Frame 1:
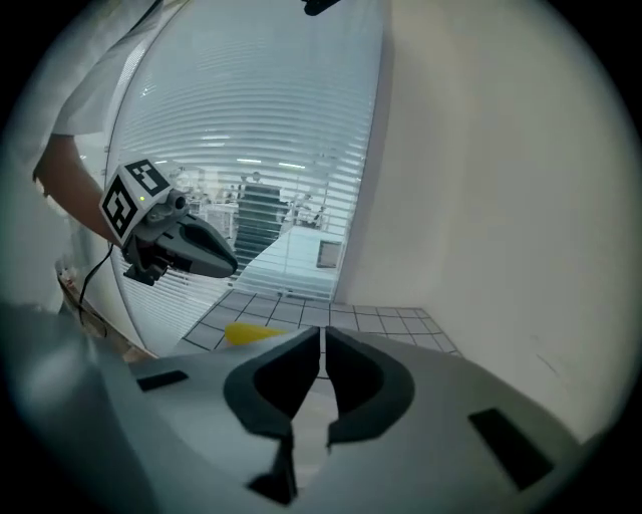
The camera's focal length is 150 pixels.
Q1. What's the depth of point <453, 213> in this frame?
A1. 13.7 inches

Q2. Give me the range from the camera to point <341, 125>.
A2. 12.4 inches

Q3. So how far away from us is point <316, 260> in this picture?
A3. 17.9 inches

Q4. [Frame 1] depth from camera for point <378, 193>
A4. 13.2 inches

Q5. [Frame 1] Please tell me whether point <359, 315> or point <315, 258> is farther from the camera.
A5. point <315, 258>

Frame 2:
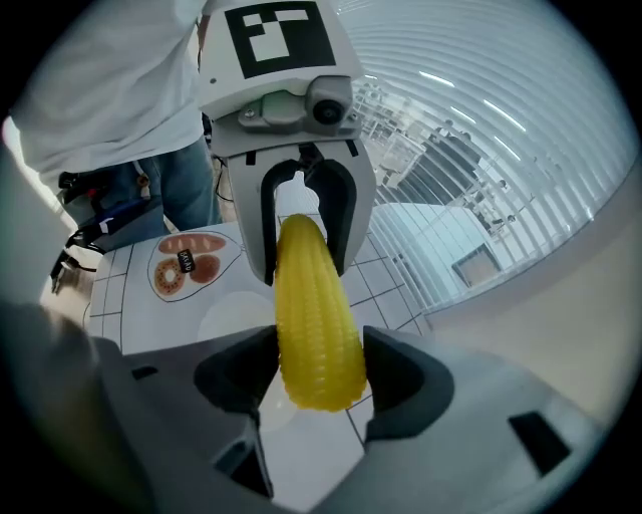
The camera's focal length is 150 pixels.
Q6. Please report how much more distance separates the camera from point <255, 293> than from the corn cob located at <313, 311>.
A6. 4.7 inches

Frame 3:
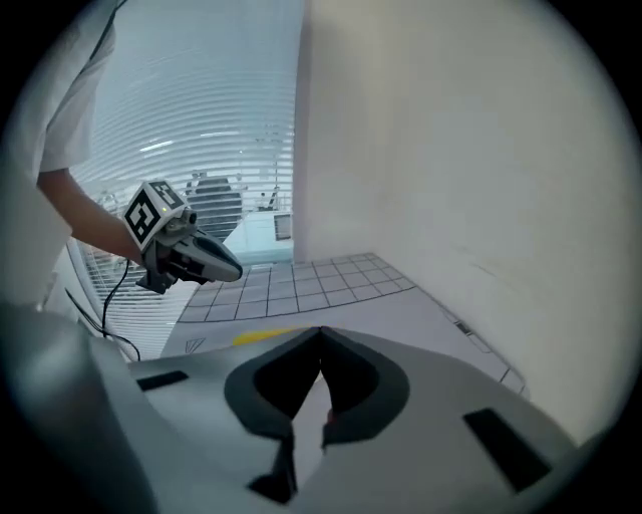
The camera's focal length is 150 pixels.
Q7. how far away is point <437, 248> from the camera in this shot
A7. 12.4 inches

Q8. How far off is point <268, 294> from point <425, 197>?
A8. 18.3 inches

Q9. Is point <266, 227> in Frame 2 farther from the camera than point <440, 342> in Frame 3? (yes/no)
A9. no

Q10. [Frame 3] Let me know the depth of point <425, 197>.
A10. 13.0 inches

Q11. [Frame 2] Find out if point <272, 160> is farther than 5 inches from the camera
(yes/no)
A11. no

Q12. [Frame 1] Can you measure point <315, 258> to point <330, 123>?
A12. 14.7 inches

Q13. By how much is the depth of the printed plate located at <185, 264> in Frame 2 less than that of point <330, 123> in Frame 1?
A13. 4.9 inches

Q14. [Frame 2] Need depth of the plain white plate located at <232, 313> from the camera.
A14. 7.0 inches

